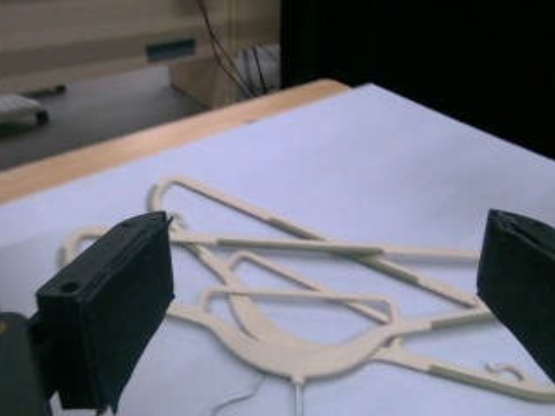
<question>Depth-wise, point (476,165) or point (44,63): which comes first?</question>
<answer>Point (476,165)</answer>
<question>point (366,269) or point (293,141) nearer to camera</question>
<answer>Point (366,269)</answer>
<question>How much further away from here is point (309,61) than point (170,357)?</question>
<answer>About 1215 mm</answer>
<question>Tell me if point (137,82) is nearer to the camera than 4100 mm. Yes or no?</question>
<answer>Yes</answer>
<question>How far do you reckon point (309,61) is from point (293,141)?</question>
<answer>About 1091 mm</answer>
